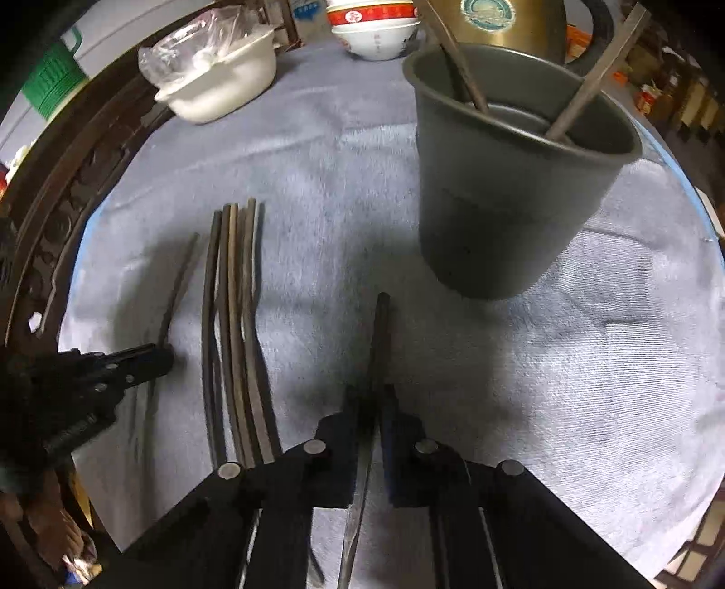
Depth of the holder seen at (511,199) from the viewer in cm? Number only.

6.4

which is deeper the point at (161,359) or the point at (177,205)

point at (177,205)

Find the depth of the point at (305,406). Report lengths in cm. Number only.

13.0

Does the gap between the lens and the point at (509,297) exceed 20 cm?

No

